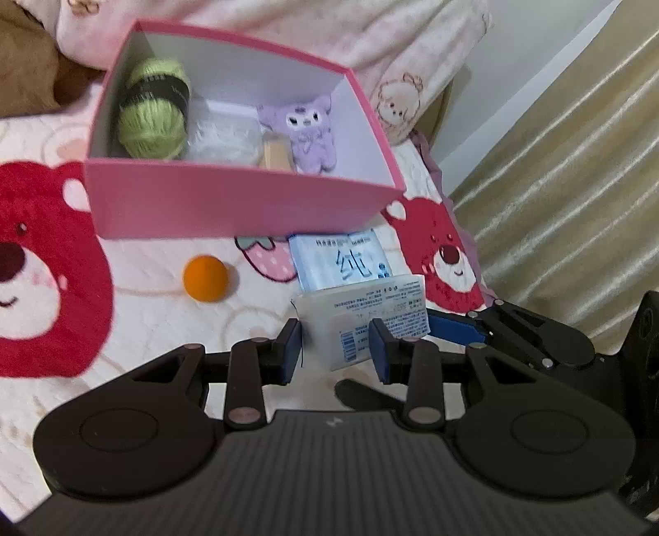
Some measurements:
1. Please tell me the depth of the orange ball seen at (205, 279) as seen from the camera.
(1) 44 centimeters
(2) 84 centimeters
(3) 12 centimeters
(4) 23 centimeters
4
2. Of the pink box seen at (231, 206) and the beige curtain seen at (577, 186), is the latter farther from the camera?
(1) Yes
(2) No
1
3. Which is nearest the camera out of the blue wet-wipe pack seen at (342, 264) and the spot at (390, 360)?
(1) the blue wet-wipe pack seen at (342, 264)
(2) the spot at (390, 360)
2
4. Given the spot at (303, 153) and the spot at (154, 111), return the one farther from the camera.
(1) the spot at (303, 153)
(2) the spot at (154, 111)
1
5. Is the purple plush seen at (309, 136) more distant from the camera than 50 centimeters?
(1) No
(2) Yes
1
